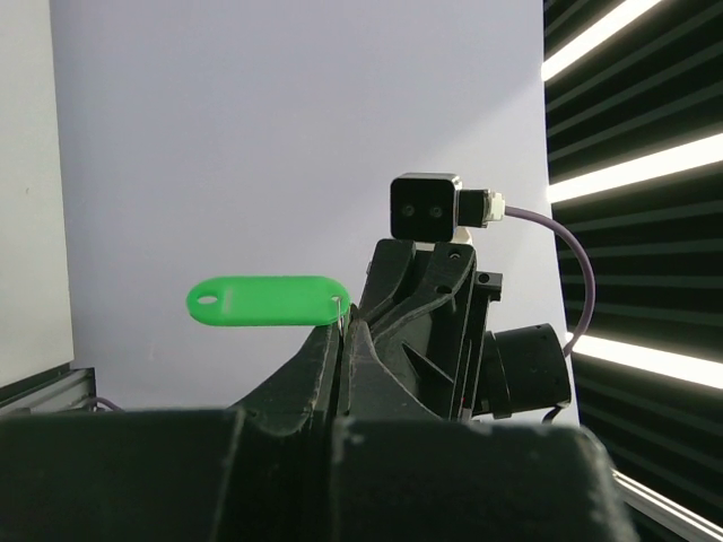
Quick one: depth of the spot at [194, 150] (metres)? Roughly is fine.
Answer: Roughly 0.76 metres.
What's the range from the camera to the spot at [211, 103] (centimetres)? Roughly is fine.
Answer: About 76 centimetres from the camera.
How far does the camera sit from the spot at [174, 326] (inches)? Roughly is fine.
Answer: Maybe 30 inches.
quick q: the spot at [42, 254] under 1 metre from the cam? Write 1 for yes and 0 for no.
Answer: 1
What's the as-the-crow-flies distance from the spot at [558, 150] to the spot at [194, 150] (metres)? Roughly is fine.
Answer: Looks like 2.13 metres.
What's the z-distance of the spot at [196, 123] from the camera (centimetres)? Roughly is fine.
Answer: I'd say 76 centimetres.
